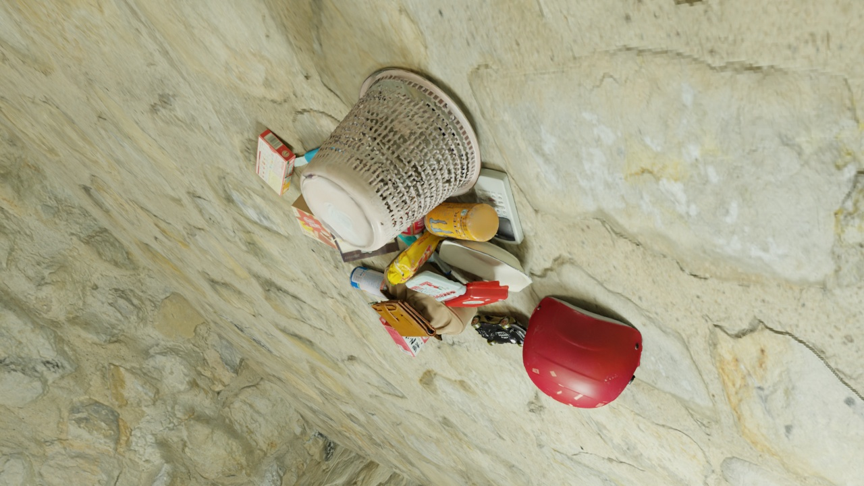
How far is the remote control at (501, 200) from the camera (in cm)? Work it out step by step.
Edge pixels: (486, 168), (506, 243)
True span parallel to the image plane ≈ 12.1 cm
Apparent span = sqrt((506 - 486)^2 + (243 - 168)^2) = 78 px
Focal length ≈ 620 px
Depth = focal length * true span / apparent span = 620 * 12.1 / 78 = 96.2 cm
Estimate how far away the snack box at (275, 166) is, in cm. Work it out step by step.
Edge pixels: (275, 134), (275, 191)
True span parallel to the image plane ≈ 11.7 cm
Apparent span = 191 - 134 = 57 px
Depth = focal length * true span / apparent span = 620 * 11.7 / 57 = 127.3 cm
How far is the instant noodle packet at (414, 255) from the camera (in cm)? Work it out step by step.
Edge pixels: (387, 283), (436, 235)
True span parallel to the image plane ≈ 12.1 cm
Apparent span = sqrt((436 - 387)^2 + (283 - 235)^2) = 69 px
Depth = focal length * true span / apparent span = 620 * 12.1 / 69 = 108.7 cm
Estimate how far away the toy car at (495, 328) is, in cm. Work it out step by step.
Edge pixels: (471, 325), (526, 328)
True span parallel to the image plane ≈ 11.1 cm
Apparent span = sqrt((526 - 471)^2 + (328 - 325)^2) = 55 px
Depth = focal length * true span / apparent span = 620 * 11.1 / 55 = 125.1 cm
